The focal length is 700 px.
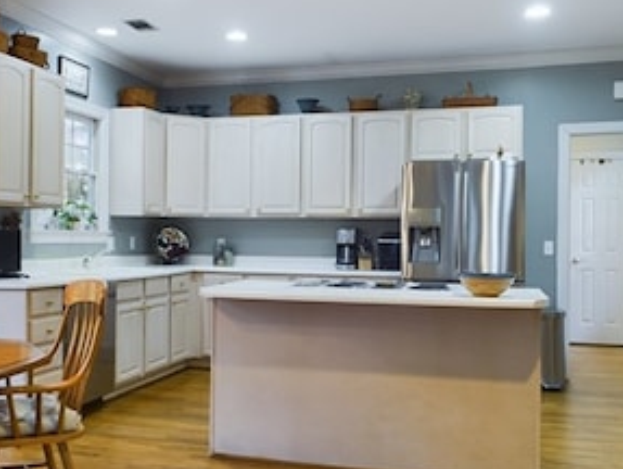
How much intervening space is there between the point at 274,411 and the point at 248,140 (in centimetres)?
316

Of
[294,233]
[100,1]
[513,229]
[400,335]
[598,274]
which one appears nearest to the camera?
[400,335]

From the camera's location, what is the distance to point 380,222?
635 cm

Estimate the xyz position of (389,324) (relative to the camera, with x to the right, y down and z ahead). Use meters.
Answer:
(0.38, 0.45, 3.53)

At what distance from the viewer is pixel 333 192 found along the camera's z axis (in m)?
6.11

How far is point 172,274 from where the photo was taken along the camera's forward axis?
5.69 m

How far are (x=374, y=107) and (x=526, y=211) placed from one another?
1547 millimetres

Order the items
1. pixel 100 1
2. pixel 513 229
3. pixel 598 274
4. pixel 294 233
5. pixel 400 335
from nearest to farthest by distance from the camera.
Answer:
pixel 400 335
pixel 100 1
pixel 513 229
pixel 294 233
pixel 598 274

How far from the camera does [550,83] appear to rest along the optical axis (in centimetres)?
602

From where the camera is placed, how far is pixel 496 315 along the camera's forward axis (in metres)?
3.41

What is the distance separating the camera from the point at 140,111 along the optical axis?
5.91 meters

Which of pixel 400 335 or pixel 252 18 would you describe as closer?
pixel 400 335

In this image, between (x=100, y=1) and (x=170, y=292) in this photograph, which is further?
(x=170, y=292)

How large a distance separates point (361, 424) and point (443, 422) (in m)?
0.41

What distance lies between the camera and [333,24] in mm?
5212

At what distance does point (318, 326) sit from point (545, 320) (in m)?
2.50

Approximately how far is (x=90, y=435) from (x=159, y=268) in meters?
2.00

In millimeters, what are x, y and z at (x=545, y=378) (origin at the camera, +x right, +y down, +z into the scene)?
(1767, 1098, 5475)

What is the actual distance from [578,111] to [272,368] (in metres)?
3.69

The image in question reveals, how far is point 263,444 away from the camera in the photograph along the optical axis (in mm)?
3712

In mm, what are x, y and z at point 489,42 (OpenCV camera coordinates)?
(1392, -1518, 5662)

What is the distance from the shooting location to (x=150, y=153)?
19.8ft

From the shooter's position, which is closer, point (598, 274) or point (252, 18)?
point (252, 18)
